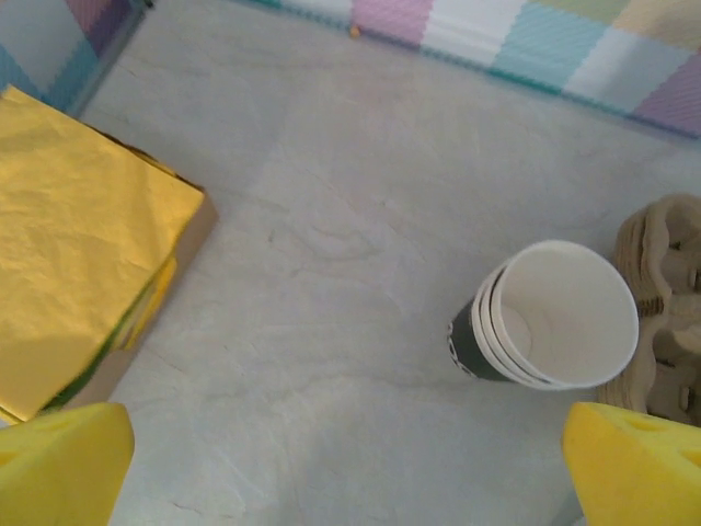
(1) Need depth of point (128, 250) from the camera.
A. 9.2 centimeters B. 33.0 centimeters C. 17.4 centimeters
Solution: B
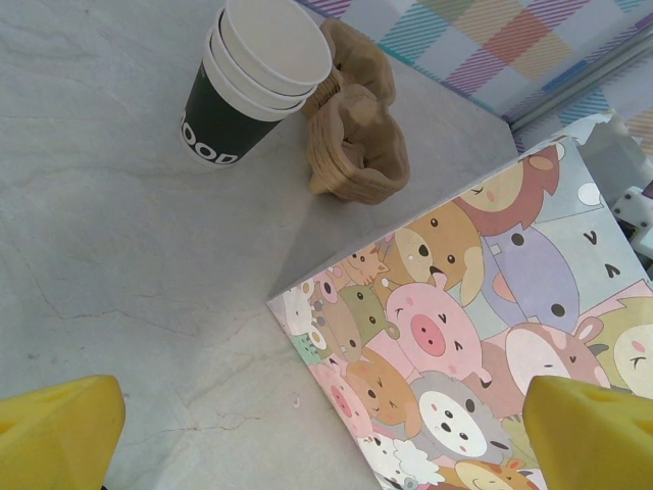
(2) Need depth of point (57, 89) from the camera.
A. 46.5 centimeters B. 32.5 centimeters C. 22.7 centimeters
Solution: B
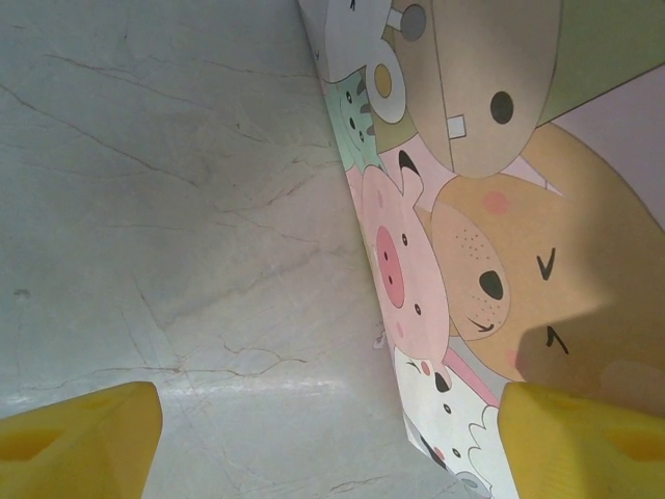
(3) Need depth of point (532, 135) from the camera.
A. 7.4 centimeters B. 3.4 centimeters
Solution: A
